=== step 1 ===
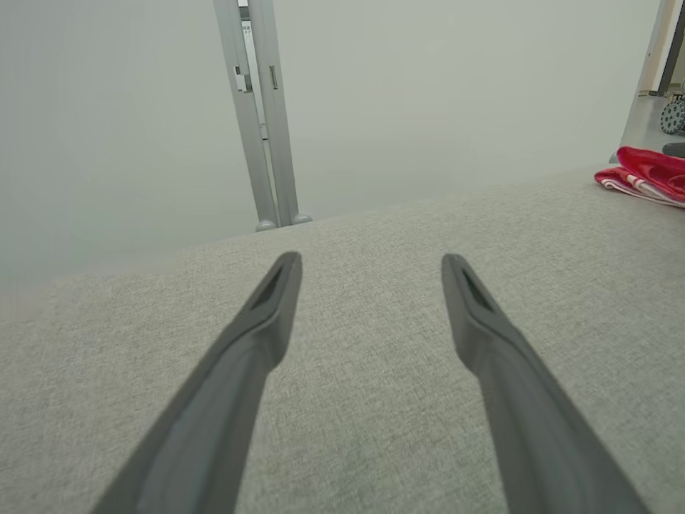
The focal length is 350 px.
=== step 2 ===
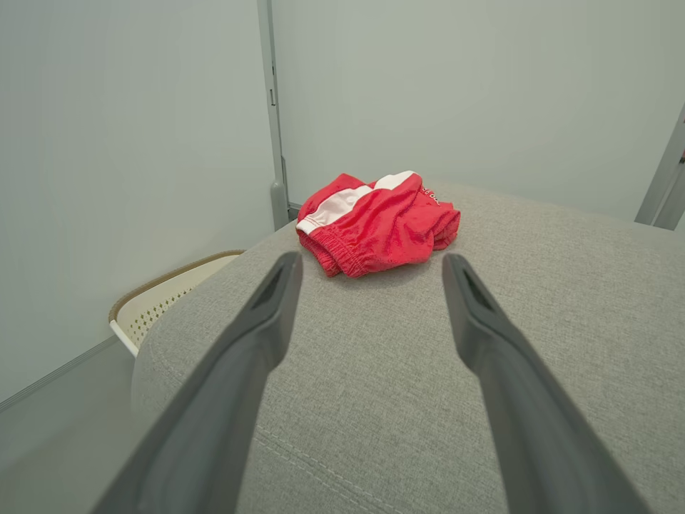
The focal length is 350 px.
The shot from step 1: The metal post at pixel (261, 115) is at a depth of five hundred eighty-two millimetres.
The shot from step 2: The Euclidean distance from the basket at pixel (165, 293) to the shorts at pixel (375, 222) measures five hundred eighty millimetres.
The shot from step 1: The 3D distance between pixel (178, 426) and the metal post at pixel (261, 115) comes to five hundred ninety-nine millimetres.
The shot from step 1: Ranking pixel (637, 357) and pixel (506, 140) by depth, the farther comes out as pixel (506, 140).
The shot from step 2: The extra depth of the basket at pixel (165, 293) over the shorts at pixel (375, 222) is three hundred ninety-four millimetres.
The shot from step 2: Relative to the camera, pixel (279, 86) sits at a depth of one thousand twenty-three millimetres.
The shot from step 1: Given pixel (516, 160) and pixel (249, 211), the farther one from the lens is pixel (516, 160).
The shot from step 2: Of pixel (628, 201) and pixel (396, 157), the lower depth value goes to pixel (628, 201).
